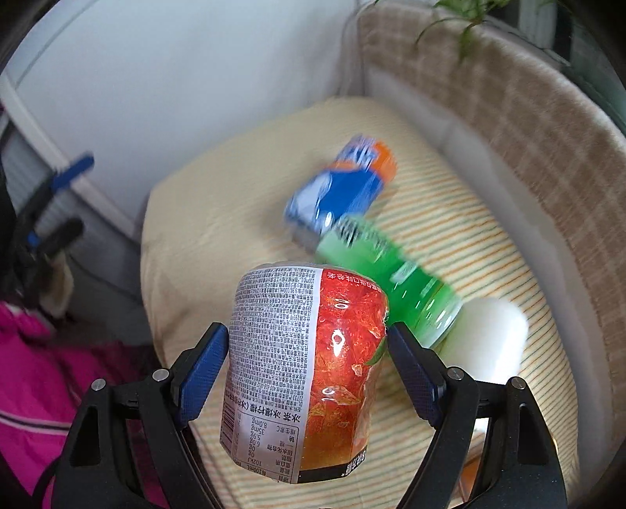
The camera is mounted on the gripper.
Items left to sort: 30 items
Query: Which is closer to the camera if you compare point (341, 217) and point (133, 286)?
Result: The nearer one is point (341, 217).
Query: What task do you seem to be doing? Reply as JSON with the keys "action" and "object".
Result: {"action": "picking up or putting down", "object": "drink container"}
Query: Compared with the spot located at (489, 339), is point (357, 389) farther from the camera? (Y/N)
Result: N
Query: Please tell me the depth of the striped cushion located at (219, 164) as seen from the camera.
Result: It's roughly 34.0 cm from the lens.
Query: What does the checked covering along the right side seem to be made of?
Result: It seems to be made of woven fabric.
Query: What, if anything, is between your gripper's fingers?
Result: A drink container with a red and orange label and a white panel of printed text is between the fingers.
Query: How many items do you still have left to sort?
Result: 30 items
